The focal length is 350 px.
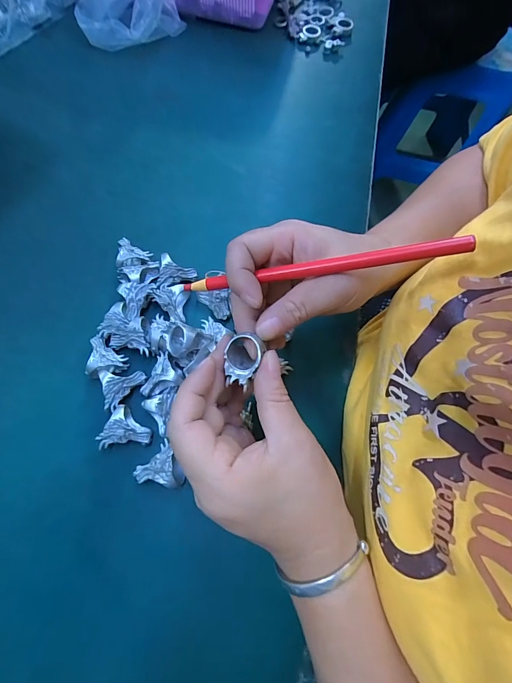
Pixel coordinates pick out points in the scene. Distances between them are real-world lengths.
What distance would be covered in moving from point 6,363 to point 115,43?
42.2cm

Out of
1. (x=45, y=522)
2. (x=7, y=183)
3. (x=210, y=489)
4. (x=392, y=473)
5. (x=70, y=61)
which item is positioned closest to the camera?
(x=210, y=489)

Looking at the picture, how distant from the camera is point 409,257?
18.7 cm

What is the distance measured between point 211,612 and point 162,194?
367 mm

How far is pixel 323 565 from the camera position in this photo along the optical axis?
180 mm

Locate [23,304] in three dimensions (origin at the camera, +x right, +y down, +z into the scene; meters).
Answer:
(-0.222, -0.037, 0.314)

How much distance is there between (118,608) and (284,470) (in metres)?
0.174

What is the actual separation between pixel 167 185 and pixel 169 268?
0.121m

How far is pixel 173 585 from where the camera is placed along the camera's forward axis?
258 millimetres

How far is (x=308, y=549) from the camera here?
0.583 feet

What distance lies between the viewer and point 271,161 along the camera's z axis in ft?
1.254

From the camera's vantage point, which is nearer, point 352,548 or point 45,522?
point 352,548

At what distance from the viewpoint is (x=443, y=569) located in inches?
6.34

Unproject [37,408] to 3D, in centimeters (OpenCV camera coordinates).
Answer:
(-17.9, 5.2, 27.8)

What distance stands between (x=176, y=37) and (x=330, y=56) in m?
0.212

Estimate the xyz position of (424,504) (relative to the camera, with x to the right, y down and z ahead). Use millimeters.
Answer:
(78, 75, 176)

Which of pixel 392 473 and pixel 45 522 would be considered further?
pixel 45 522

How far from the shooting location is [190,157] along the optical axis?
377 millimetres

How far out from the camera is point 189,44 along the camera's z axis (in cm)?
43.5

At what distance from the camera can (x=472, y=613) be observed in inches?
5.77

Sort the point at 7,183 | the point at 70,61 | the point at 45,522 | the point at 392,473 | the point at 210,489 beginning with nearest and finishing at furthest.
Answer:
the point at 210,489 < the point at 392,473 < the point at 45,522 < the point at 7,183 < the point at 70,61

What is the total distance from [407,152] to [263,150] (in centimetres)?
112.2

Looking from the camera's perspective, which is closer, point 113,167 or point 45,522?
point 45,522
